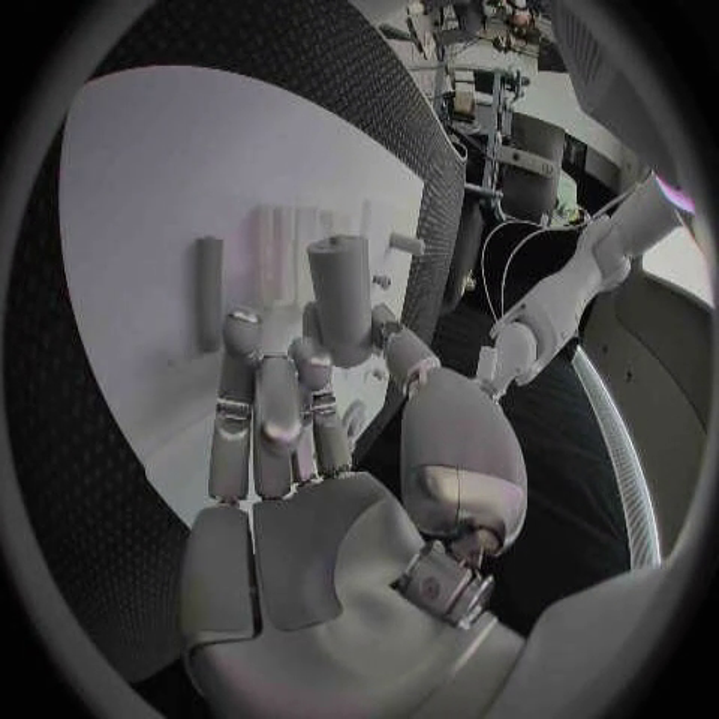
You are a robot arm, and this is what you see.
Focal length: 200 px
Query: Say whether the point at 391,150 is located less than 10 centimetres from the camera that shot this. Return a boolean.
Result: False
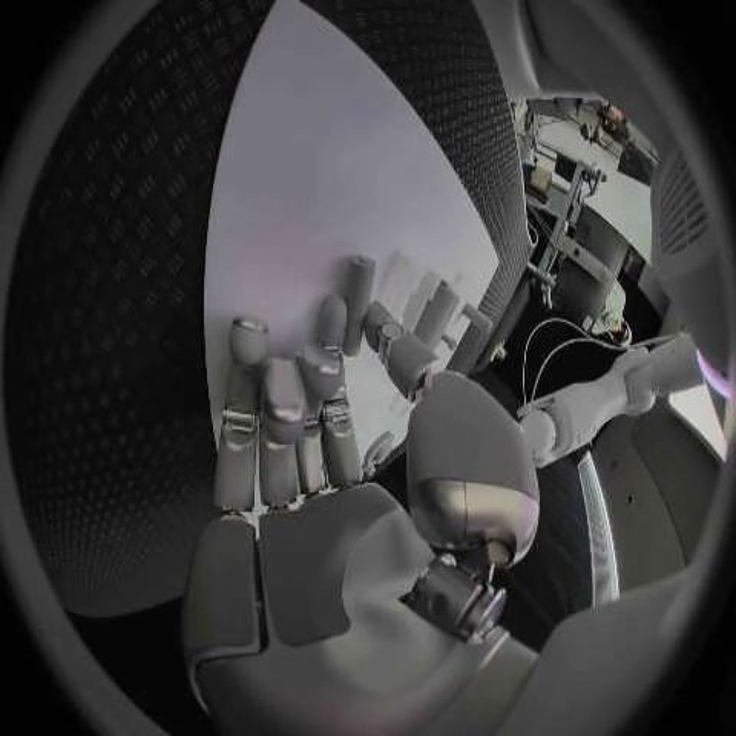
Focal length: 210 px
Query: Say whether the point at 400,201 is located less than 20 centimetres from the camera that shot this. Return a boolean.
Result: True
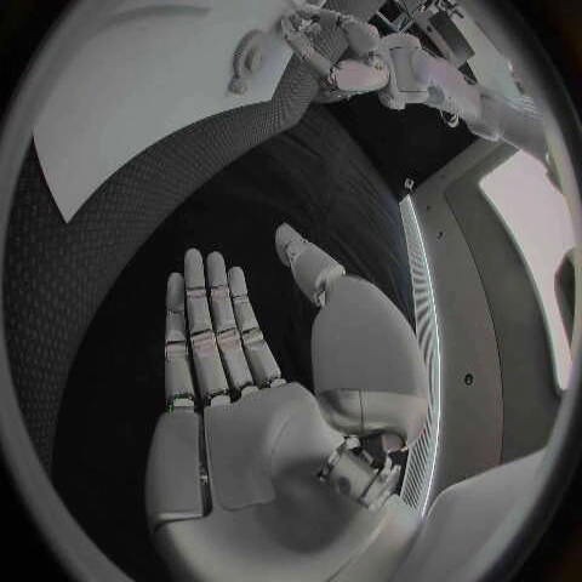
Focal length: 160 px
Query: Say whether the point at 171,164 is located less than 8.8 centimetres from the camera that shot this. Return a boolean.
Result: False
